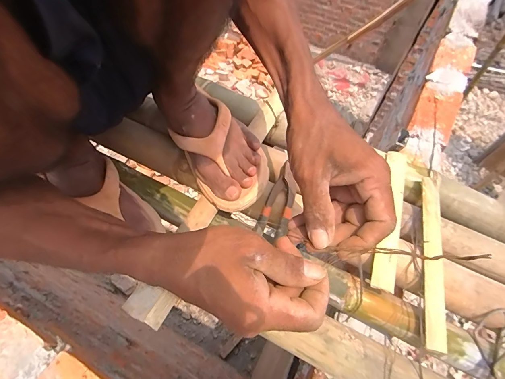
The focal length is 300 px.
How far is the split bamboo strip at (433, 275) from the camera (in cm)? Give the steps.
Opposite edges: (431, 178), (436, 351)
True size ≈ 23.1 cm
Apparent size = √((436 − 431)² + (351 − 178)²) = 173 px
Distance = focal length × true size / apparent size = 300 × 23.1 / 173 = 40.1 cm
